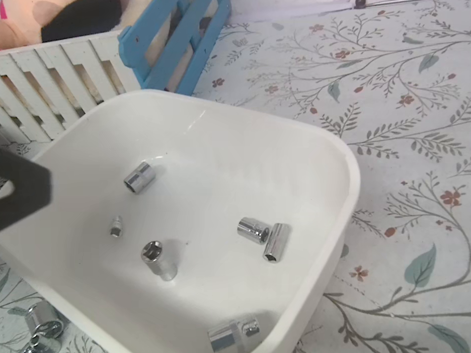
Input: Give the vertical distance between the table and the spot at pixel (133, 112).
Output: It's 5.2 cm up.
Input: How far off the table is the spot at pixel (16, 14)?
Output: Its height is 11.6 cm.
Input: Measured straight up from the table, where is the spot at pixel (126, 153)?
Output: Its height is 2.1 cm.
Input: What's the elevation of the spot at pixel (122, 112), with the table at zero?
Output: Its height is 5.5 cm.
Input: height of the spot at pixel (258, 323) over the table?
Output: Its height is 0.0 cm.
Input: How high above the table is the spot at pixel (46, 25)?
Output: It's 10.4 cm up.
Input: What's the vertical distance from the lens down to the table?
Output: The camera is at 20.8 cm.
